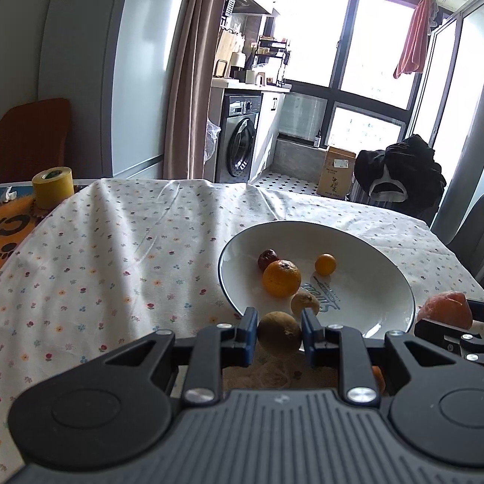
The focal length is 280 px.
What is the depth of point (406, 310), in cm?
25.4
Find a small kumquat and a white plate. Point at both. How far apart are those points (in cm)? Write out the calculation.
Small kumquat: pixel (325, 264), depth ≈ 31.8 cm
White plate: pixel (377, 317), depth ≈ 27.3 cm
Gap across the image ≈ 7.3 cm
Depth gap = 31.8 - 27.3 = 4.5 cm
Total distance = sqrt(gap across the image^2 + depth gap^2) = sqrt(7.3^2 + 4.5^2) = 8.6 cm
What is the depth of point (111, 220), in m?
0.32
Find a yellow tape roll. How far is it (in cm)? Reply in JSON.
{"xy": [53, 187], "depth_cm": 32.9}
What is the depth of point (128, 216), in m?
0.36
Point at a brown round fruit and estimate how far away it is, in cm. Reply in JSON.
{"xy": [279, 332], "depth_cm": 12.3}
